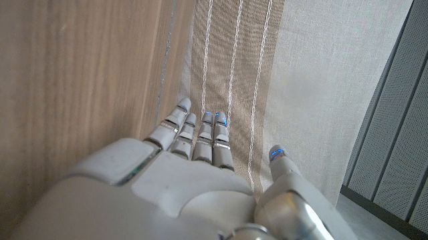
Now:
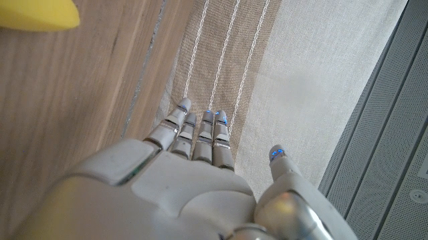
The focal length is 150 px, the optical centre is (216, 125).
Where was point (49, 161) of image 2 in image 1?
[114, 86]
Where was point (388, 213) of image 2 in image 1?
out of view
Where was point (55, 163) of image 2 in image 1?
[118, 92]
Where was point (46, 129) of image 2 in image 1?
[110, 41]
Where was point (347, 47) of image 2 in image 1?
out of view
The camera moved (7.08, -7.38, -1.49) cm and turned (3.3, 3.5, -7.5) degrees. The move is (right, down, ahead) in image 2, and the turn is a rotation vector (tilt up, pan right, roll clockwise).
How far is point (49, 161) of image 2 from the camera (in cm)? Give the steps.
In image 1: (114, 86)
Lens distortion: small
Without the rotation = (114, 86) rotated by (-3.3, -3.5, 7.5) degrees = (108, 80)
Parallax in y = 80 - 161 = -81 px
Pixels from centre = 80 - 125 = -45 px
Depth = (focal length * move down - pixels from centre * move ahead) / parallax = (150 * (-7.38) - (-45) * (-1.49)) / (-81) = (-1107 - 67.05) / (-81) = -1174.05 / (-81) = 14.5 cm
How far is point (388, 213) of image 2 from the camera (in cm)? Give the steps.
In image 1: out of view, so can't triangulate
Depth: about 90.5 cm
